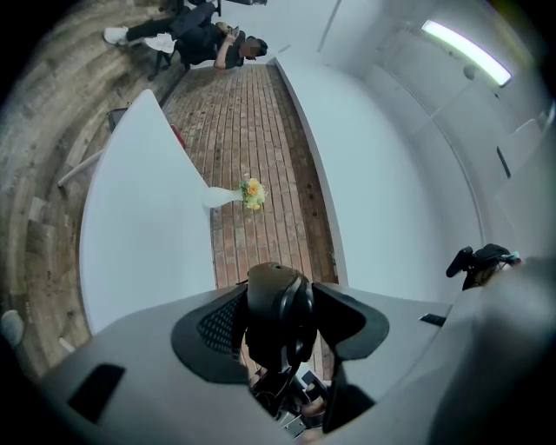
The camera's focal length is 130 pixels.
Checking: how far is the handset at (x=278, y=308) from my camera right now?
Approx. 8.1cm.

Checking: how far is the spot at pixel (x=213, y=129) from my camera right now?
Approx. 81.6cm.

Checking: how far is the spot at pixel (x=191, y=203) from my camera right now?
Approx. 45.7cm.

Checking: how far is the spot at pixel (x=198, y=208) from my camera right now?
Approx. 52.4cm.

Checking: how far is the spot at pixel (x=283, y=287) from my camera right now?
Approx. 9.2cm.

Checking: how far is the spot at pixel (x=321, y=280) from my camera right now?
Approx. 71.2cm.

how far the spot at pixel (x=321, y=280) from the handset at (x=278, y=308)
Approx. 73.6cm.

